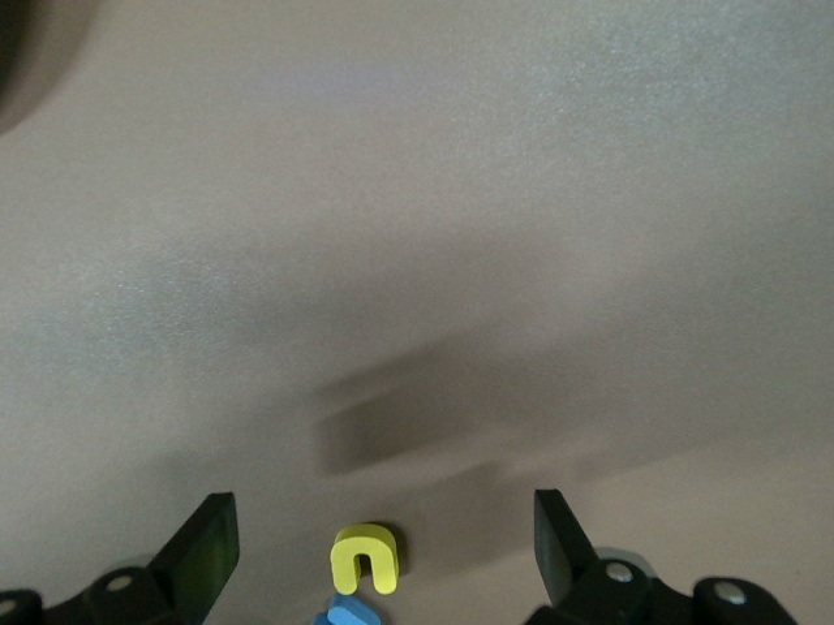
range to the small yellow letter at 344,563: 18.0 centimeters
sideways move to the small yellow letter at 344,563: left by 1.6 centimeters
